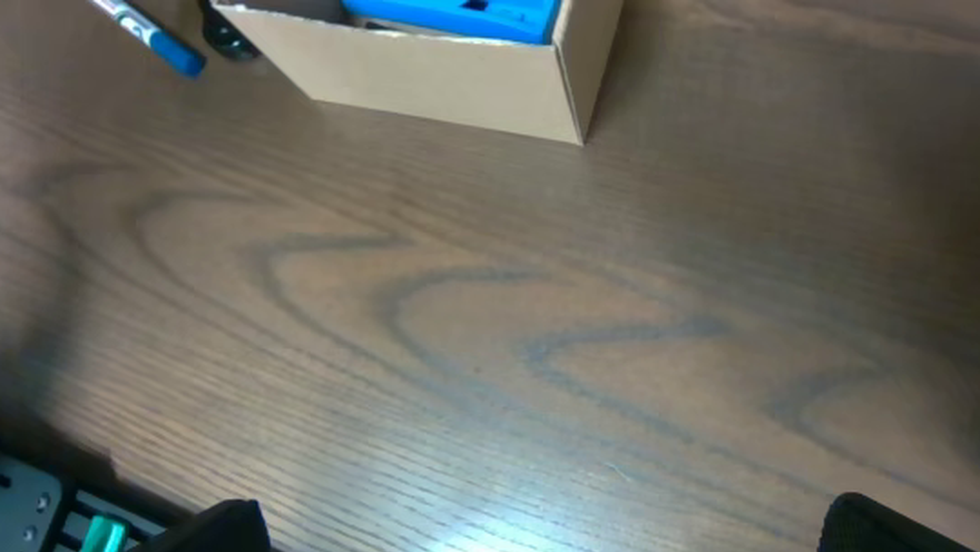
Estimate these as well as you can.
### which direction should the robot hand go, and how much, to face the box near 496,84 straight on
In centimetres, please. Answer in a sentence.
The end effector points straight at the box near 496,84 after shifting 2.3cm left and 5.8cm up.

### What is the remaining forward travel for the fingers to reach the box near 496,84 (centimetres)? Answer in a sentence.
Moving straight along its axis, the tool tip reaches the level of the box near 496,84 after 25.6cm.

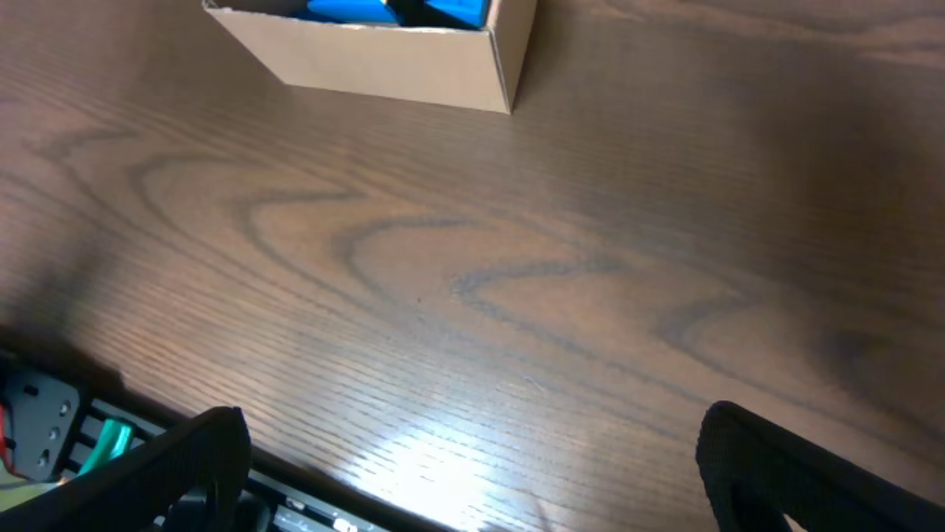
### which direction should the robot hand go, and how much, to face the box near 451,67 straight on
In centimetres, please. Answer in a sentence.
The end effector points straight at the box near 451,67 after shifting 1.2cm left and 5.9cm up.

### What is the remaining forward travel for the fingers to reach the box near 451,67 (centimetres)? Answer in a sentence.
Moving straight along its axis, the tool tip reaches the level of the box near 451,67 after 25.3cm.

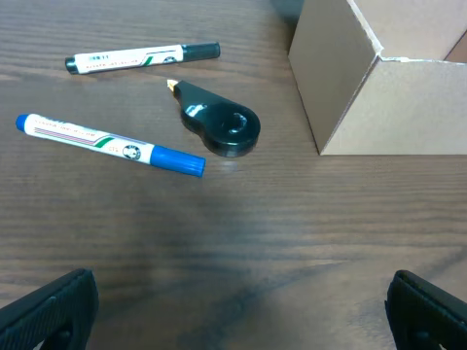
### which direction should the robot hand go, and how much, to face the box near 422,74 straight on
In centimetres, please. Answer in a sentence.
The end effector points straight at the box near 422,74 after shifting 11.5cm right and 4.3cm up.

### What is the remaining forward travel for the fingers to reach the smooth white cylindrical whiteboard marker near 85,63 (centimetres)? Answer in a sentence.
Moving straight along its axis, the tool tip reaches the level of the smooth white cylindrical whiteboard marker near 85,63 after 21.2cm.

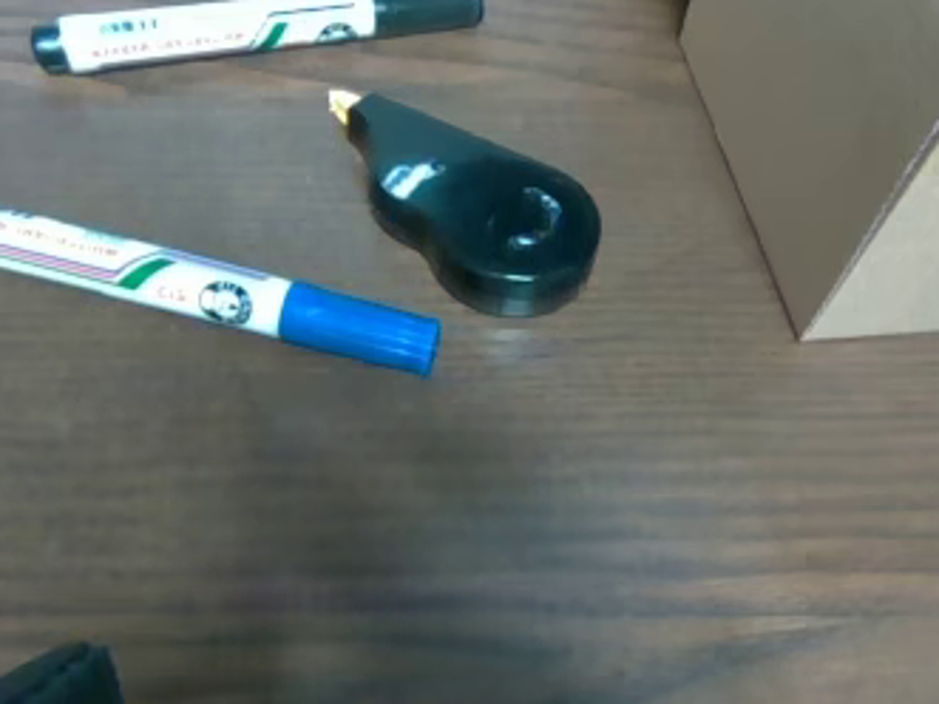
### which direction should the robot hand go, and how much, to face the blue marker near 7,239 straight on
In centimetres, please. Answer in a sentence.
The end effector points straight at the blue marker near 7,239 after shifting 13.0cm left and 0.2cm up.

### What is the remaining forward travel for the fingers to reach the blue marker near 7,239 (centimetres)? Answer in a sentence.
Moving straight along its axis, the tool tip reaches the level of the blue marker near 7,239 after 14.5cm.

